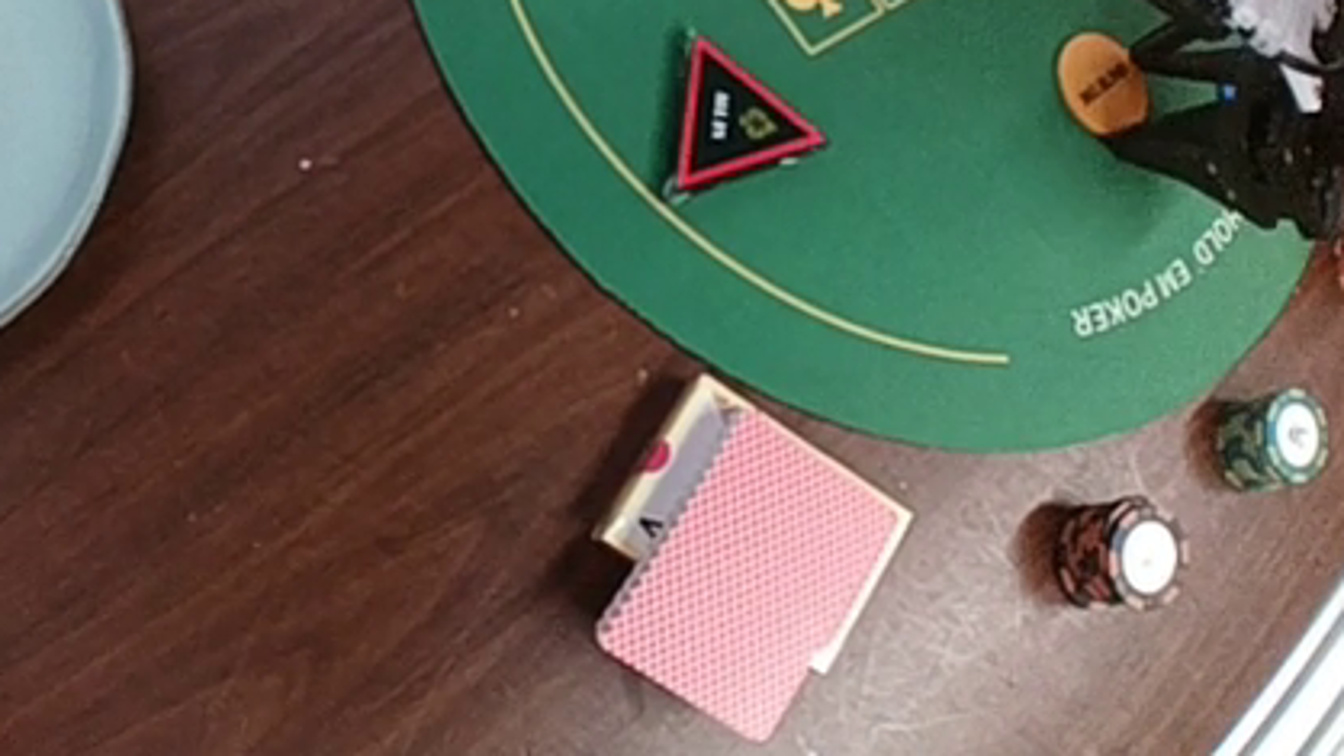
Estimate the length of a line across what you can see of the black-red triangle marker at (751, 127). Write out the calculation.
Actual size ≈ 5.5 cm
Edge pixels: (681, 116), (824, 139)
Size in pixels = √((824 - 681)² + (139 - 116)²) = 145 px
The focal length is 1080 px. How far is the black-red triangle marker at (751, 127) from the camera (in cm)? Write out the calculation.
Distance = focal length · actual size / size in pixels = 1080 · 5.5 / 145 = 41.0 cm
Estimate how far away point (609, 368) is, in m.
0.375
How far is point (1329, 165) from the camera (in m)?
0.345
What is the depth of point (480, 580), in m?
0.351
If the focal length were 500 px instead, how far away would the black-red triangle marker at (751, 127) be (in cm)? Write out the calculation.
Distance = focal length · actual size / size in pixels = 500 · 5.5 / 145 = 19.0 cm
